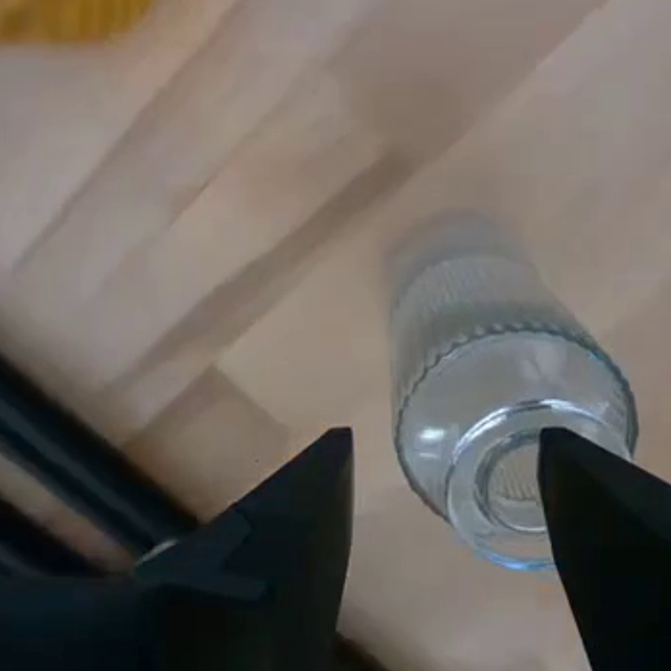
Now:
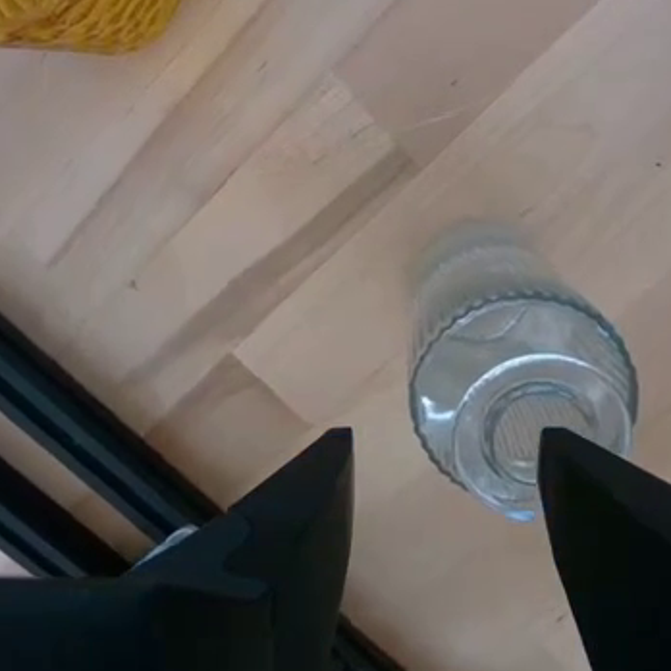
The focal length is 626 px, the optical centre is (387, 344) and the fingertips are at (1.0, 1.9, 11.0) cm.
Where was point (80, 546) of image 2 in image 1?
[53, 559]
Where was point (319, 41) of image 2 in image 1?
[304, 37]
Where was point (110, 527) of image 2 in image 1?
[86, 541]
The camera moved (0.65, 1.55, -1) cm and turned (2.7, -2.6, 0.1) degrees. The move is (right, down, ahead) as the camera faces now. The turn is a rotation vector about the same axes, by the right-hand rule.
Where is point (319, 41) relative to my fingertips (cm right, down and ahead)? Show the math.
In image 1: (304, 37)
Lens distortion: small
Corrected for the turn = (304, 37) rotated by (-2.7, 2.6, -0.1) degrees = (334, 74)
Disparity in y = 74 - 41 = 33 px
Pixels from centre = 74 - 344 = -270 px
Depth = (focal length × move down - pixels from centre × move ahead) / disparity = (626 × 1.55 - (-270) × (-1)) / 33 = (970.3 - 270) / 33 = 700.3 / 33 = 21.2 cm
Right of the camera = (x - centre x) × depth / focal length = (319 - 387) × 21.2 / 626 = -2.3 cm
Down from the camera = (y - centre y) × depth / focal length = (41 - 344) × 21.2 / 626 = -10.3 cm
Offset = (right, down, depth) - fingertips = (-2.3, -10.3, 21.2) - (1.0, 1.9, 11.0) = (-3.3, -12.2, 10.2) cm
If I closed now, would that point be between the fingertips? no
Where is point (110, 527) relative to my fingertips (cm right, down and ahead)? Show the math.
In image 1: (86, 541)
Lens distortion: small
Corrected for the turn = (86, 541) rotated by (-2.7, 2.6, -0.1) degrees = (116, 570)
Disparity in y = 570 - 527 = 43 px
Pixels from centre = 570 - 344 = 226 px
Depth = (focal length × move down - pixels from centre × move ahead) / disparity = (626 × 1.55 - 226 × (-1)) / 43 = (970.3 - (-226)) / 43 = 1196.3 / 43 = 27.8 cm
Right of the camera = (x - centre x) × depth / focal length = (110 - 387) × 27.8 / 626 = -12.3 cm
Down from the camera = (y - centre y) × depth / focal length = (527 - 344) × 27.8 / 626 = 8.1 cm
Offset = (right, down, depth) - fingertips = (-12.3, 8.1, 27.8) - (1.0, 1.9, 11.0) = (-13.3, 6.2, 16.8) cm
If I closed now, would that point be between the fingertips? no
